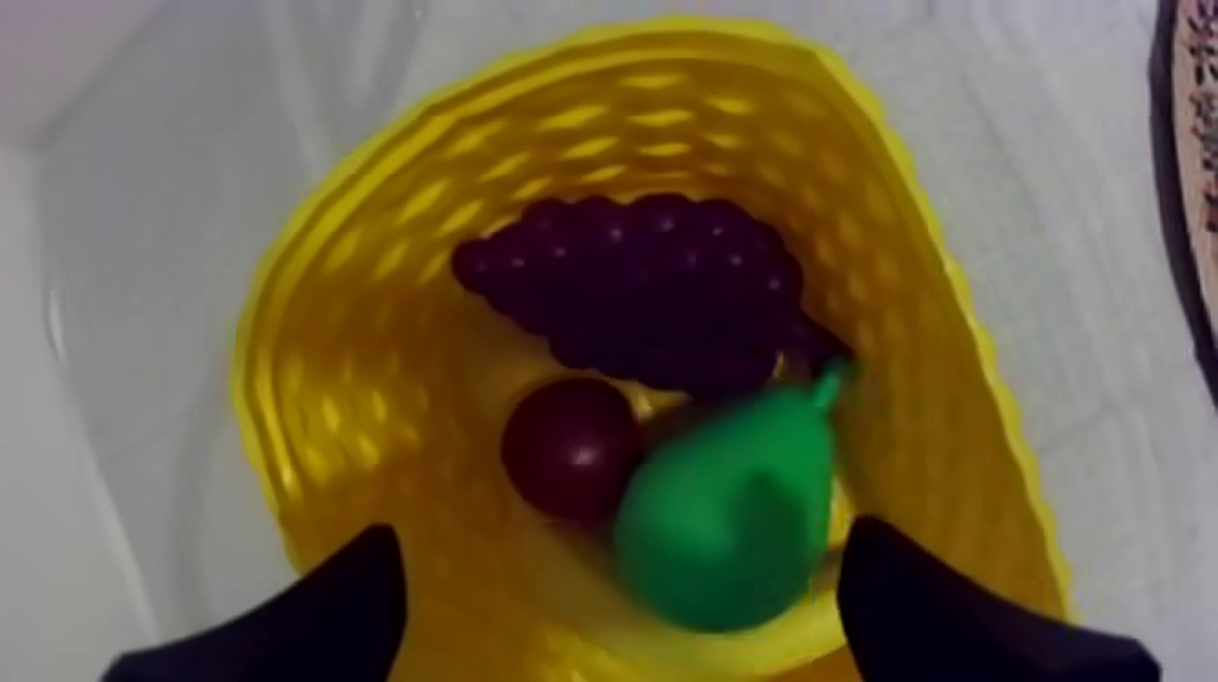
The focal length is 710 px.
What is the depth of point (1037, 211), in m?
0.234
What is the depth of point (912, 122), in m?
0.243
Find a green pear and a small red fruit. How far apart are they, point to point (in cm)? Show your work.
Green pear: pixel (725, 519), depth ~ 20.8 cm
Small red fruit: pixel (568, 448), depth ~ 22.7 cm
Offset in the image plane ~ 5.3 cm
Depth offset = 22.7 - 20.8 = 1.9 cm
Distance = sqrt(offset in the image plane**2 + depth offset**2) = sqrt(5.3**2 + 1.9**2) = 5.6 cm
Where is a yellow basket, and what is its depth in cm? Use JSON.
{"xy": [363, 327], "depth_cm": 21.5}
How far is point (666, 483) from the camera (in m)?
0.216
